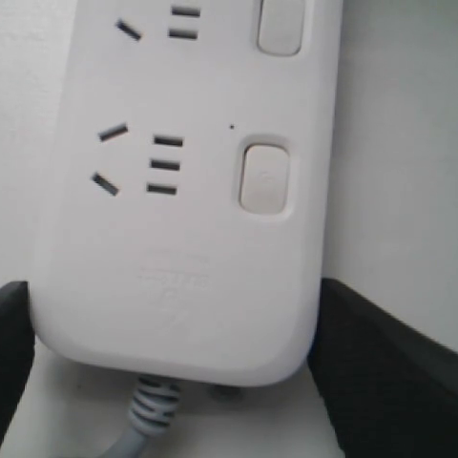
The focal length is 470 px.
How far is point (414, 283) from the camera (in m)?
0.141
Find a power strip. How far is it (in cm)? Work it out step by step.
Position in the image: (179, 252)
Opposite edges: (51, 173), (326, 195)
Size in pixels = sqrt((326 - 51)^2 + (195 - 173)^2) = 276 px
Actual size: about 6.5 cm
Distance from the camera = focal length * actual size / size in pixels = 470 * 6.5 / 276 = 11.1 cm
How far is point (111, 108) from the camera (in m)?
0.112
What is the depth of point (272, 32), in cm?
11.7
